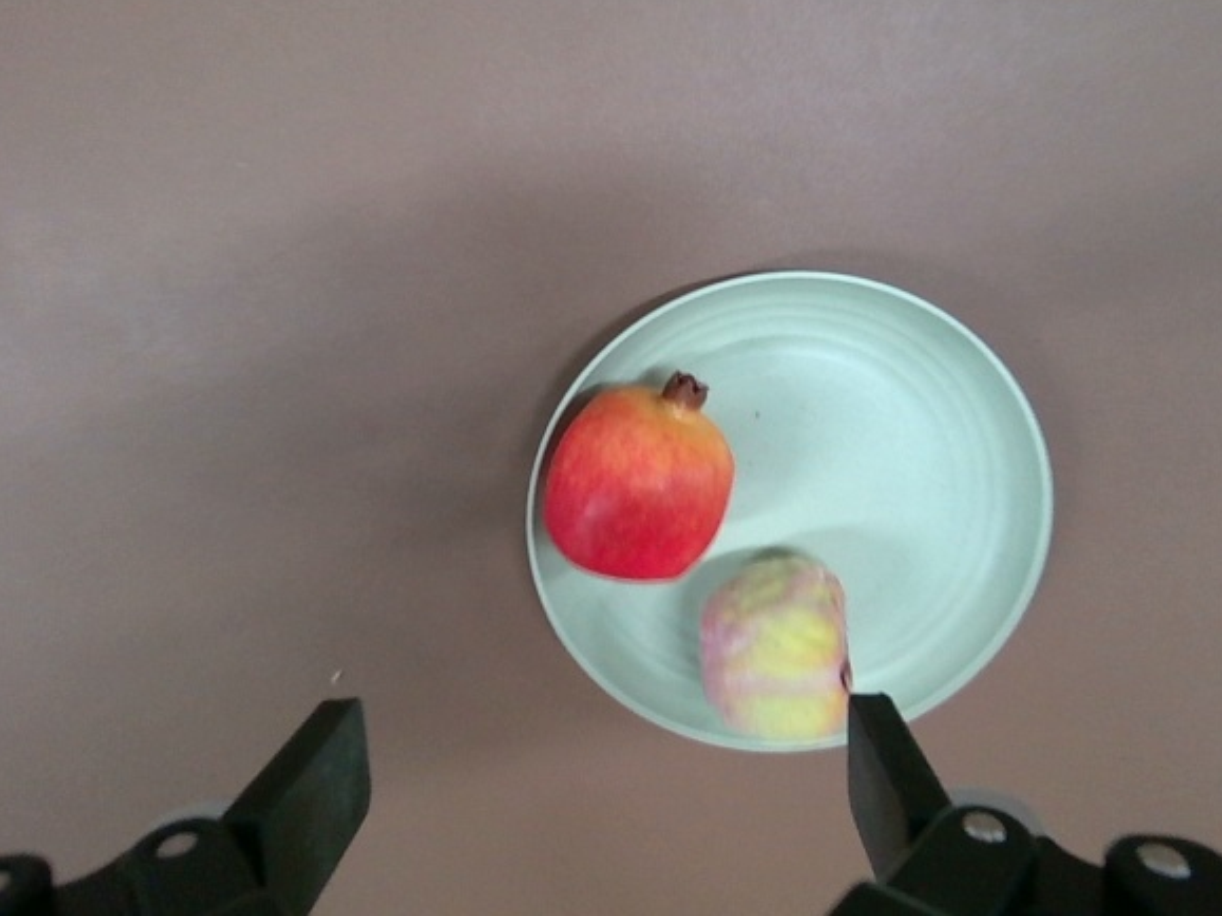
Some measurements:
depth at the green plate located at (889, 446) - 14 inches
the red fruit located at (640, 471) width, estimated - 3 inches
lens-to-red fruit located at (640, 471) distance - 12 inches
